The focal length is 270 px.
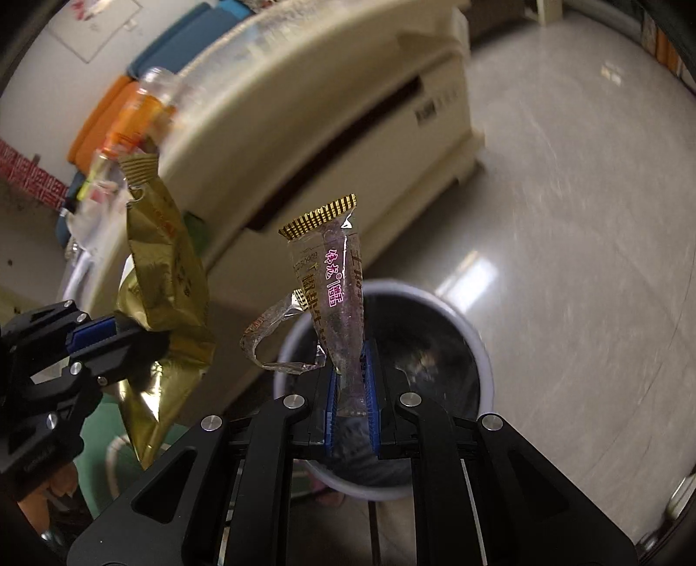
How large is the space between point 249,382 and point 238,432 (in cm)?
53.6

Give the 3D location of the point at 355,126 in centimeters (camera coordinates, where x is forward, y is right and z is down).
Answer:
(30.6, 0.5, -20.6)

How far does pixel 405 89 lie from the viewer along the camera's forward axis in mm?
299

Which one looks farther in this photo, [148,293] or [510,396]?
[510,396]

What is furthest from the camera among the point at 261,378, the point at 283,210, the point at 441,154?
the point at 261,378

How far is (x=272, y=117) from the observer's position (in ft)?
0.682

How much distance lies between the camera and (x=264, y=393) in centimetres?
57.2

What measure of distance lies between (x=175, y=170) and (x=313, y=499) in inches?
24.88

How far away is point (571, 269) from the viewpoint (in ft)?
1.328

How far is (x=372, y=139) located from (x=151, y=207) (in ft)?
1.002

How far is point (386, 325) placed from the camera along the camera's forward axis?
321 mm

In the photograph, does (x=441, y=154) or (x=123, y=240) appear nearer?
(x=123, y=240)

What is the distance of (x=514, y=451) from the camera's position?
0.160 ft

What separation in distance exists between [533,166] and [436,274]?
38.6 cm

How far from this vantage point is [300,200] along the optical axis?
1.108 feet

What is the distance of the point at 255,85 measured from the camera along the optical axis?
0.583 ft

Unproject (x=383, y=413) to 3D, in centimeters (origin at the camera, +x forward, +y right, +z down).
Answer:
(7.1, 0.9, 3.7)

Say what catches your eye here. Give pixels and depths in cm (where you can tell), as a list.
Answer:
- round white-rimmed bin [483,362]: 22.3 cm
- clear purple-printed wrapper [335,296]
- cluttered white table [305,109]: 23.7 cm
